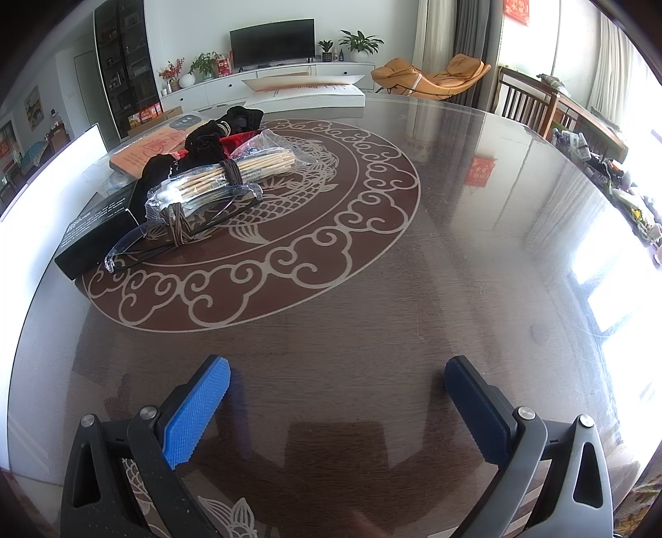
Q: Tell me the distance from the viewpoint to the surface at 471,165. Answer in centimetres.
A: Looks like 23.9 cm.
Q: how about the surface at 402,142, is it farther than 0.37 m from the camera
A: No.
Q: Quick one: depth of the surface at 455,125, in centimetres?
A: I'd estimate 33.2 cm.
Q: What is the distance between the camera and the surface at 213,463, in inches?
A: About 3.4 in.
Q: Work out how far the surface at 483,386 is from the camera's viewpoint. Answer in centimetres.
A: That's 7.9 cm.
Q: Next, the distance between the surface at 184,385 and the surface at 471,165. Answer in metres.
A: My estimate is 0.318 m.
